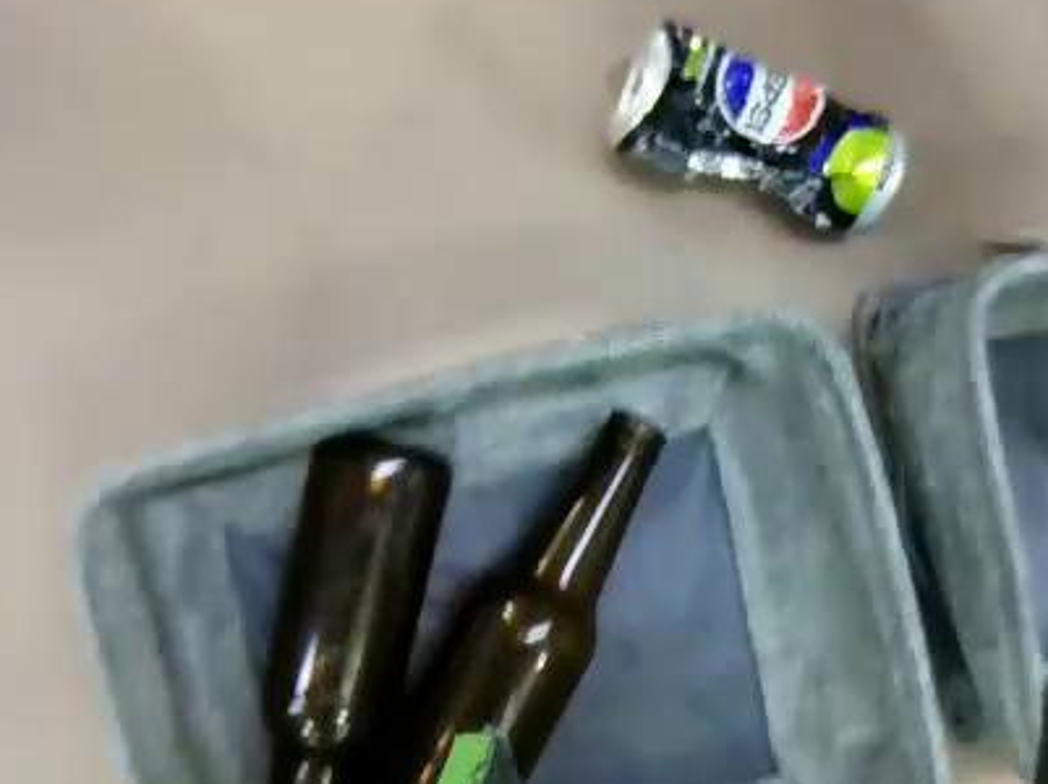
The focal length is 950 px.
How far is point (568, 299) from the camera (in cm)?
41.1
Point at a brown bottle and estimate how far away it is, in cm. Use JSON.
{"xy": [516, 654], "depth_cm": 34.3}
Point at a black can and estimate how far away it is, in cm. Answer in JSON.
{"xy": [701, 111], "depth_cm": 39.0}
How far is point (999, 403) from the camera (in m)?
0.439
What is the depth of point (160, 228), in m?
0.383
